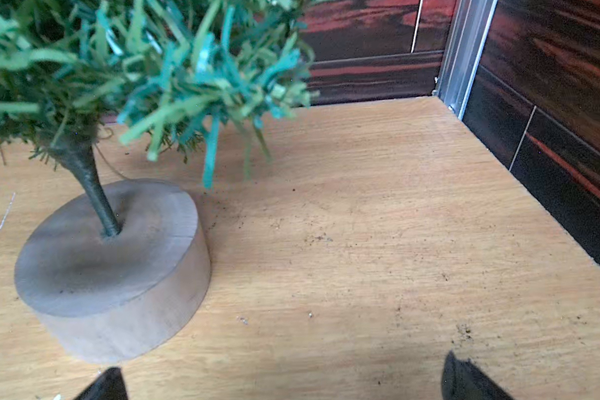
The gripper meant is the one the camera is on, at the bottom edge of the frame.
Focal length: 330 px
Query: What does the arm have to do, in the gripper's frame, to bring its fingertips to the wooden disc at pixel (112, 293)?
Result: 9.3 centimeters to the left, then 3.8 centimeters down, then 7.5 centimeters forward
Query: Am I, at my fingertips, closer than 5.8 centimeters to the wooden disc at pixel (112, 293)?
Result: No
